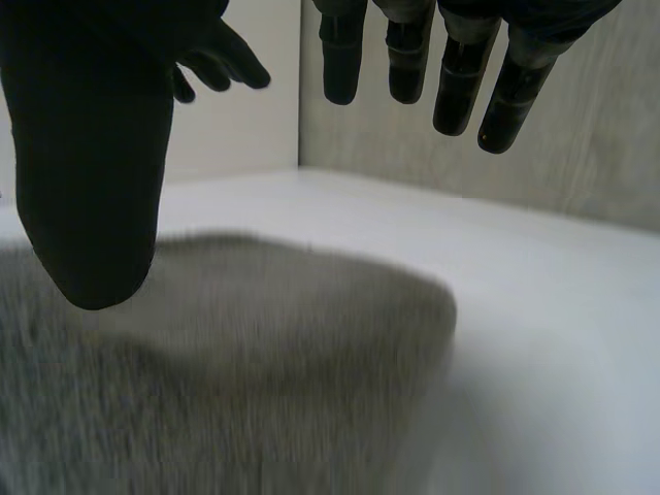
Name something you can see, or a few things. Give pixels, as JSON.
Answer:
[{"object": "towel", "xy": [228, 383]}]

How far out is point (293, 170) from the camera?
0.904m

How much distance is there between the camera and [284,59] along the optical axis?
2.758ft

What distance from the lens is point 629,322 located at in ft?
1.042

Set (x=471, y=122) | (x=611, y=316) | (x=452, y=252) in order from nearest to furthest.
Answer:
(x=611, y=316)
(x=452, y=252)
(x=471, y=122)

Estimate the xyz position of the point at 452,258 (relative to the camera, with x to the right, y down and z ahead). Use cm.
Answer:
(13.3, 1.5, 43.1)

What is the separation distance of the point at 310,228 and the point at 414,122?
357 mm

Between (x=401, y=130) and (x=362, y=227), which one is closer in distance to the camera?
(x=362, y=227)

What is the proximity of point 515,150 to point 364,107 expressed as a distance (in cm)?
30.6

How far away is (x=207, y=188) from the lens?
0.688m

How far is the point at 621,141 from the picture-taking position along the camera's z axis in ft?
1.764

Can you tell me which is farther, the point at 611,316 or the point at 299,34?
the point at 299,34

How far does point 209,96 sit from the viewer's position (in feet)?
2.420

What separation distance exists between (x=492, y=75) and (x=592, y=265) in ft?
1.139

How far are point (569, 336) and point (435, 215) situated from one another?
31.8cm

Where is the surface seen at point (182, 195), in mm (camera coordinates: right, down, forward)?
(-225, -76, 632)

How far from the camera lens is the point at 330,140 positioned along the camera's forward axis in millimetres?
884

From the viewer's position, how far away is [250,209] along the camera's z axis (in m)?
0.562
